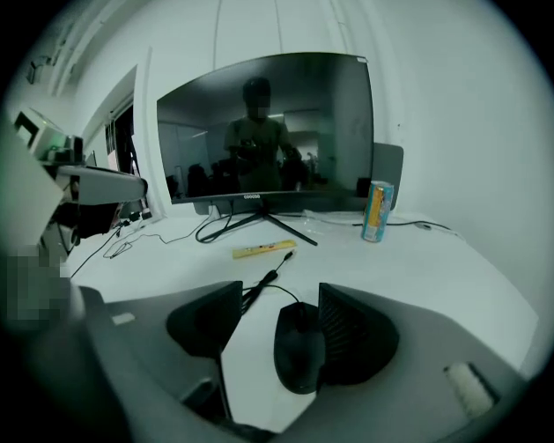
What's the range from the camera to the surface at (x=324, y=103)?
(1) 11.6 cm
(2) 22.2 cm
2
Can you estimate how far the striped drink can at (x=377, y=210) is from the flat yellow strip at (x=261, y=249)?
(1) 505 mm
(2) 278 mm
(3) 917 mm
2
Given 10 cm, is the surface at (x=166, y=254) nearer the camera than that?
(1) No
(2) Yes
1
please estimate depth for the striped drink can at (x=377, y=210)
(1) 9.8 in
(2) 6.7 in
1
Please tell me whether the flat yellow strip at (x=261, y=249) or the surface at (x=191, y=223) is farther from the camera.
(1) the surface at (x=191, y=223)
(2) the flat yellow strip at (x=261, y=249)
1
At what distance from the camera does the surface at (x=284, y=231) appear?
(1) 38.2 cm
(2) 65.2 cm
1
